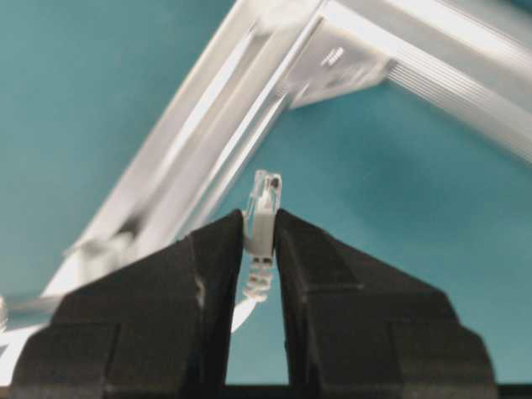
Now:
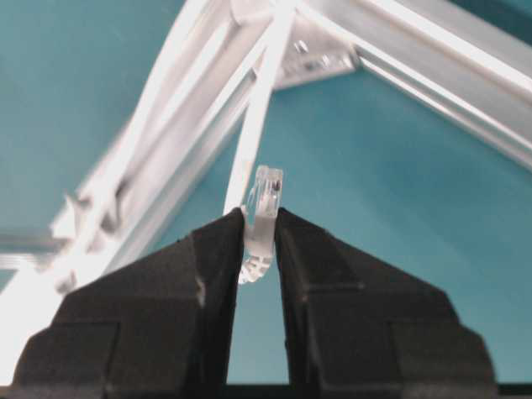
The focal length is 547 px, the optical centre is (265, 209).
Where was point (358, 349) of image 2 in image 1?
on the gripper
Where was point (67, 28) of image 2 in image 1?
[41, 64]
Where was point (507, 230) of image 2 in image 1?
out of view
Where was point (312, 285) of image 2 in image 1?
on the gripper
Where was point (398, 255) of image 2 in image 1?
hidden
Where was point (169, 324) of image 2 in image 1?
on the gripper
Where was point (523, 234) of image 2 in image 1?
out of view
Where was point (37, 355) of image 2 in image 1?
on the gripper
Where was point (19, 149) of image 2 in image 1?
out of view
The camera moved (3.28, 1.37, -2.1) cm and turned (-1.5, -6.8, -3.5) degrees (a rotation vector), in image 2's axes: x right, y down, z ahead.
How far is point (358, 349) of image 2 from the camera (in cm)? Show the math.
Same point in image 1: it moves with the camera, so can't triangulate
Depth ≈ 7.2 cm
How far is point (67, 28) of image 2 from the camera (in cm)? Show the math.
Same point in image 1: (41, 64)
Lens distortion: small
Corrected for the turn = (41, 64) rotated by (1.5, 6.8, 3.5) degrees = (121, 43)
Shift in x = 121 - 67 = 54 px
Pixels from centre = 121 - 265 = -144 px
Depth = (focal length × move right - pixels from centre × move ahead) / shift = (547 × 3.28 - (-144) × (-2.1)) / 54 = (1794.16 - 302.4) / 54 = 1491.76 / 54 = 27.6 cm
